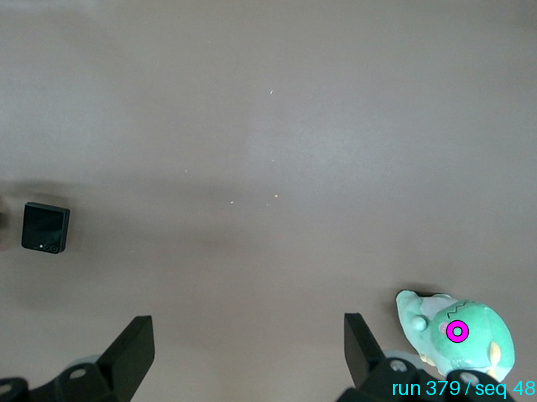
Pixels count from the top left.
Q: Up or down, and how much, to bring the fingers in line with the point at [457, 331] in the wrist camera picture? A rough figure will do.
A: Down by 152 mm.
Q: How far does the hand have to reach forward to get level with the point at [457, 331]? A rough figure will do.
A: 266 mm.
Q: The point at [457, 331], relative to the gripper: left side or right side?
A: Right.
